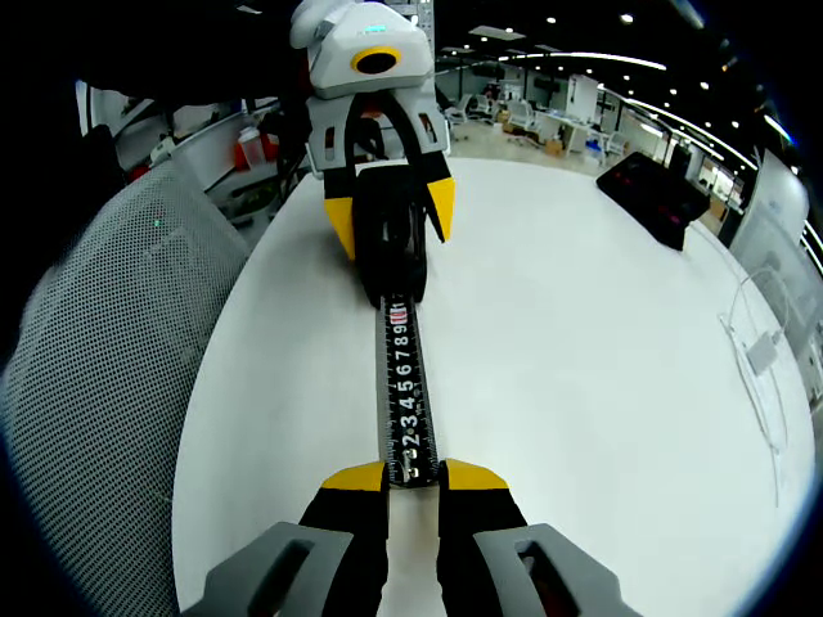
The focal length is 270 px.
Before the grasp: does the tape measure at [409, 444] fit within a 4 cm grip aperture? Answer in JSON.
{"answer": true}
Camera distance of the tape measure at [409, 444] in centimeters? Answer in JSON.
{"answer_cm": 12.0}
